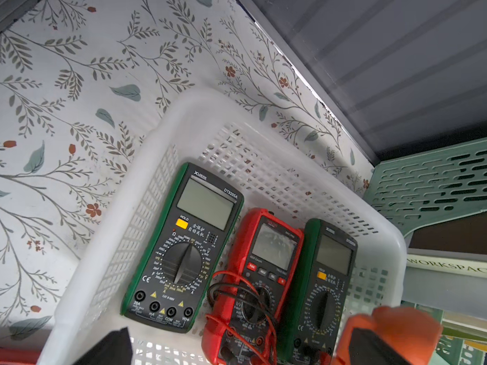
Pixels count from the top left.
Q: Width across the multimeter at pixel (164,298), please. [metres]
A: 0.078 metres
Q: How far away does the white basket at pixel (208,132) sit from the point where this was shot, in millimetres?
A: Around 241 millimetres.
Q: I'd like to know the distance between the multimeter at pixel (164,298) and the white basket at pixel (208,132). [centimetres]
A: They're about 17.0 centimetres apart.
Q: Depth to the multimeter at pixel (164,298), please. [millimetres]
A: Somewhere near 250 millimetres.
